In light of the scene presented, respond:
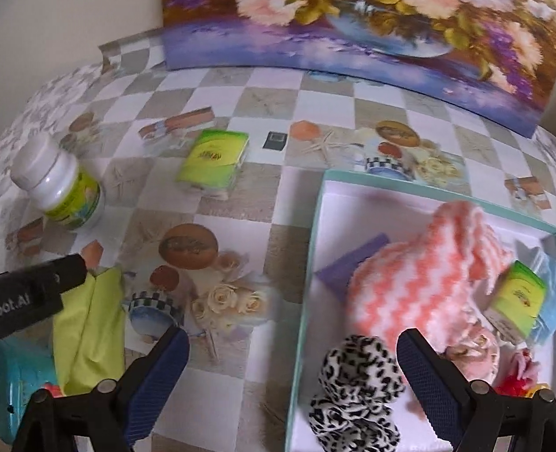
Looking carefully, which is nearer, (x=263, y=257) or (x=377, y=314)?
(x=377, y=314)

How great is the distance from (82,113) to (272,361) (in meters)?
0.45

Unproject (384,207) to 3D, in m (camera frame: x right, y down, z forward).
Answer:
(0.093, -0.018, 0.226)

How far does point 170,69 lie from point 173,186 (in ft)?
0.79

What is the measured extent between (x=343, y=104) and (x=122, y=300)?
30.9 cm

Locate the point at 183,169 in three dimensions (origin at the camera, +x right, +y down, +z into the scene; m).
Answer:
(-0.084, -0.051, 0.228)

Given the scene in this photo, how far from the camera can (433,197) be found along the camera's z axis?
21.3cm

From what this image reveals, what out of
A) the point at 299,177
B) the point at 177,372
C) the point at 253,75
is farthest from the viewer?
the point at 253,75

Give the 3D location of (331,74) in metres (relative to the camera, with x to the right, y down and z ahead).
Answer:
(0.071, -0.211, 0.328)

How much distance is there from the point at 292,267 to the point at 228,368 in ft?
0.30

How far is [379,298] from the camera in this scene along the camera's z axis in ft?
0.50

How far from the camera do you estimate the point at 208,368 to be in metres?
0.17

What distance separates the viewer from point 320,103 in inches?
11.65

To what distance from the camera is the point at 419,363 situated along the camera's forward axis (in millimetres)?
80

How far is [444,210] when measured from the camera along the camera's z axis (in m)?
0.15

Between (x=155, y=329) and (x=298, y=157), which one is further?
(x=298, y=157)

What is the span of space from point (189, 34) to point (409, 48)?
11.93 inches

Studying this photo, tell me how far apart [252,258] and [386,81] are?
301mm

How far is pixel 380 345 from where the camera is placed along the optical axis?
0.415 feet

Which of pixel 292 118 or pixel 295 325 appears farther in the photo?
pixel 292 118

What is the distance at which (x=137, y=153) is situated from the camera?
0.893 feet

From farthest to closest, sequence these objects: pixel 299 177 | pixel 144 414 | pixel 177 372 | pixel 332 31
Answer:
1. pixel 332 31
2. pixel 299 177
3. pixel 177 372
4. pixel 144 414

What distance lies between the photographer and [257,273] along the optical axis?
0.21m
